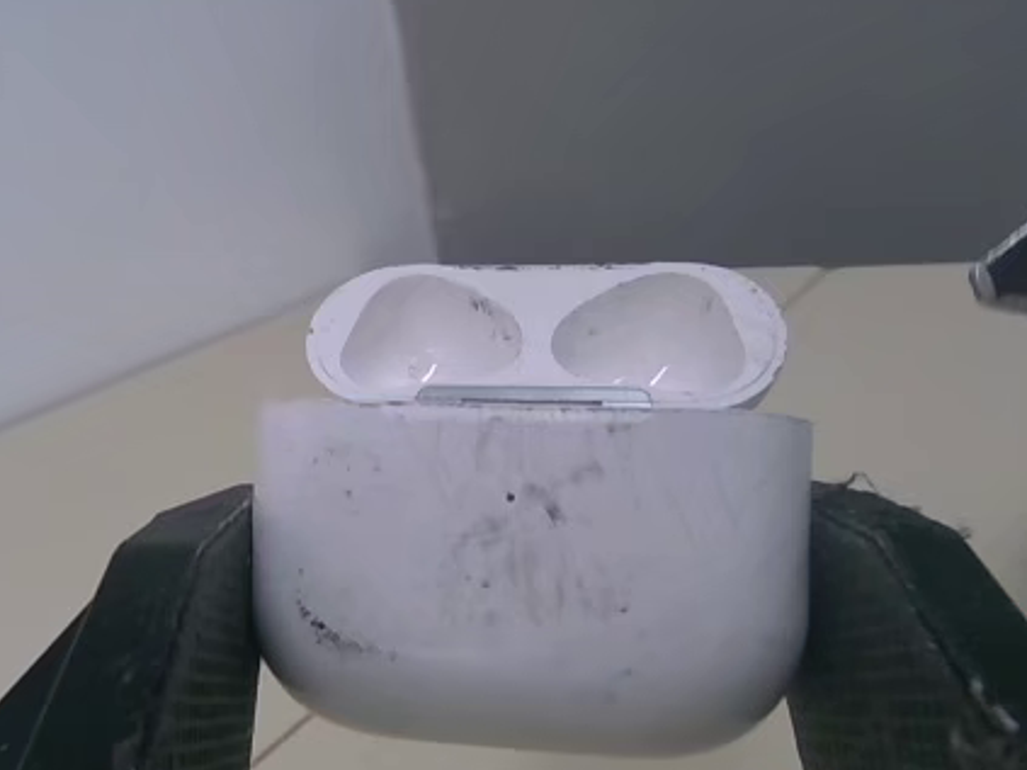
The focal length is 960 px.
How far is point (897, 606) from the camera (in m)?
0.071
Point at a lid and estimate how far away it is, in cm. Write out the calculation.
Position in the image: (656, 333)
Opposite edges: (309, 335), (785, 335)
Size in pixels = 785 - 309 = 476 px
Real size ≈ 4.5 cm
Distance = focal length · real size / size in pixels = 960 · 4.5 / 476 = 9.1 cm
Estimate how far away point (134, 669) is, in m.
0.066
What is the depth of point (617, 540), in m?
0.075
